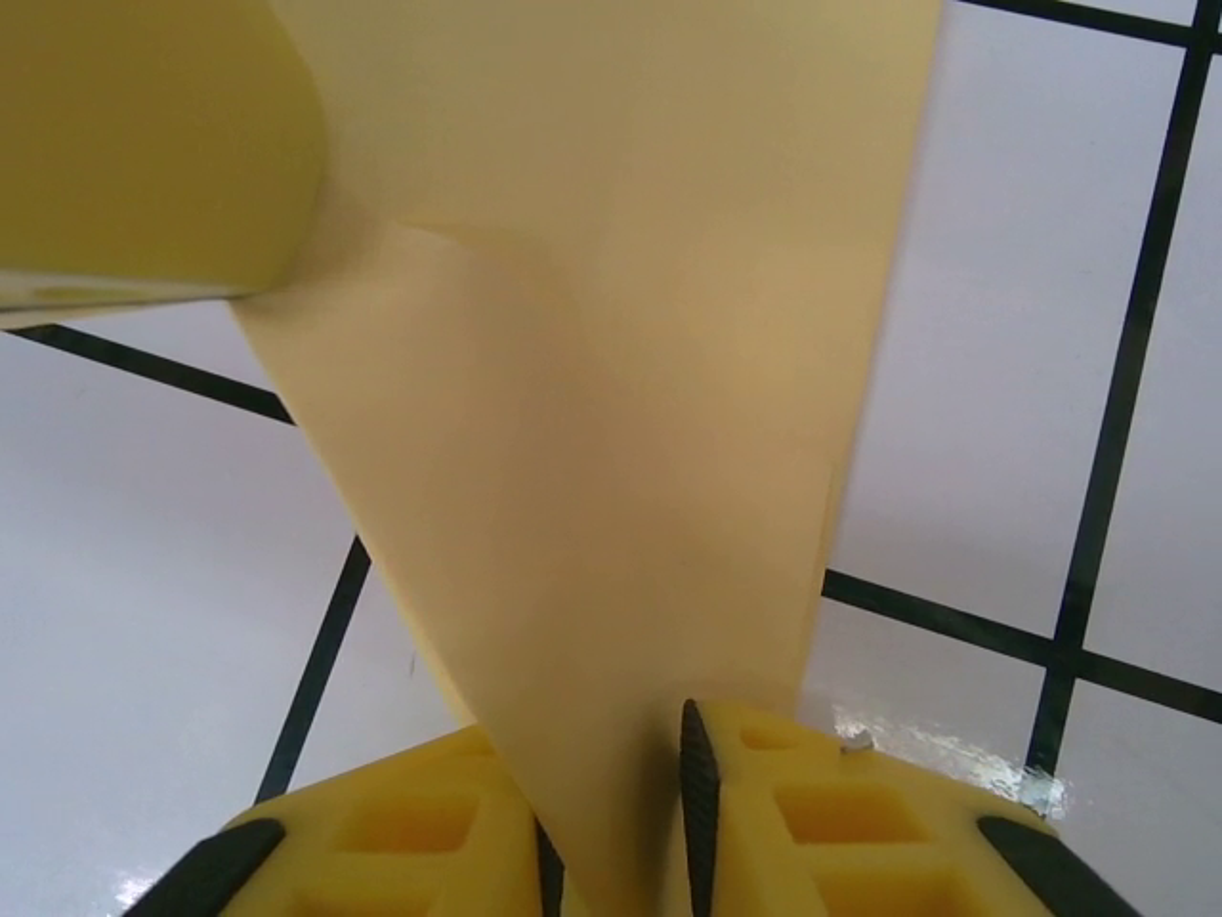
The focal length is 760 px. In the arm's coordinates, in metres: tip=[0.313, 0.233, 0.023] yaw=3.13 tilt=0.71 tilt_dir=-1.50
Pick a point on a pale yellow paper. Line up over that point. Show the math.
Pale yellow paper: at (566, 342)
Spot straight below the gripper: (631, 737)
Offset right in the image: about -0.008 m
Offset up in the image: about 0.057 m
Image right, in the arm's axes = (cos(yaw), sin(yaw)) = (cos(3.13), sin(3.13)) = (-1.000, 0.012)
Image up, in the arm's axes = (-sin(yaw), cos(yaw)) = (-0.012, -1.000)
Move = offset right * image right + offset up * image up = -0.008 * (-1.000, 0.012) + 0.057 * (-0.012, -1.000) = (0.007, -0.057) m
New position = tip + move = (0.313, 0.233) + (0.007, -0.057) = (0.320, 0.176) m
Length of the move = sqrt(0.007^2 + (-0.057)^2) = 0.057 m
Lined up to begin with (within 0.02 m)? 0.057 >= 0.02, so no
